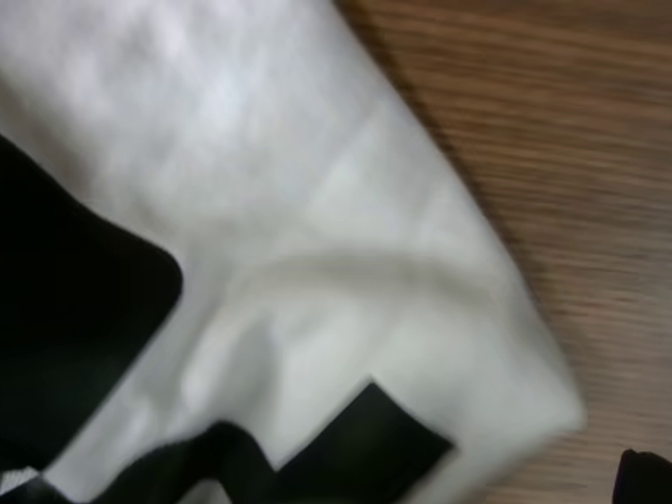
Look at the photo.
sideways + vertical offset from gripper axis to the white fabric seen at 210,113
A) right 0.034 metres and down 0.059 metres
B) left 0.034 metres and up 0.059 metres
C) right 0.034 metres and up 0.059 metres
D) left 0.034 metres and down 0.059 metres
B
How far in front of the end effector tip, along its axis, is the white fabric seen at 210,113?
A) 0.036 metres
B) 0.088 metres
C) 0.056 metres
A
